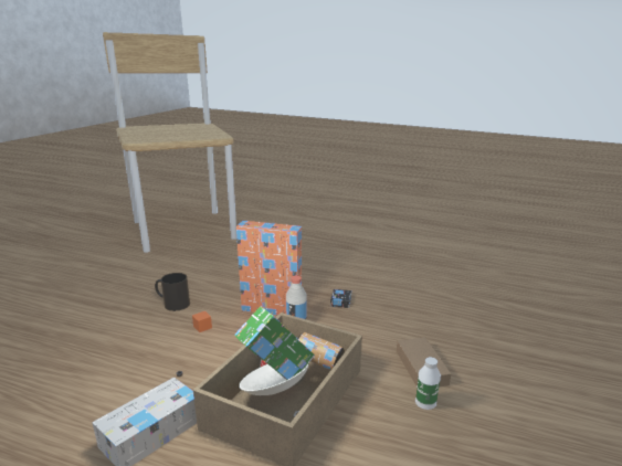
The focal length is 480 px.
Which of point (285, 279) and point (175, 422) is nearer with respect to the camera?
point (175, 422)

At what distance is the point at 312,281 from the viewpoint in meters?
1.841

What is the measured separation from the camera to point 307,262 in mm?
1999

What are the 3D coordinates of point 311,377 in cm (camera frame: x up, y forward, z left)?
(-40.4, 130.0, 0.0)

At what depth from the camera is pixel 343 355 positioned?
1.253 m

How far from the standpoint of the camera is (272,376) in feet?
4.039

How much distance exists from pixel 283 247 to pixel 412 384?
572 millimetres

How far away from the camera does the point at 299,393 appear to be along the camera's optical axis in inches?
48.73

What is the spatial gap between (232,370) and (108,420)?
0.291 m

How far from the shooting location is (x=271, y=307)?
1604mm

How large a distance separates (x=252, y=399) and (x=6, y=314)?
950 mm

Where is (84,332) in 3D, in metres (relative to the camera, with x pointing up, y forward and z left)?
(-0.317, 1.518, 0.701)

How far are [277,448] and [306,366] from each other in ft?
0.666

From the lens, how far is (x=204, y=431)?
1118 mm

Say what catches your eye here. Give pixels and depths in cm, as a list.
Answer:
- box (340, 298): 165.4 cm

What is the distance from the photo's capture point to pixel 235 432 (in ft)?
3.492
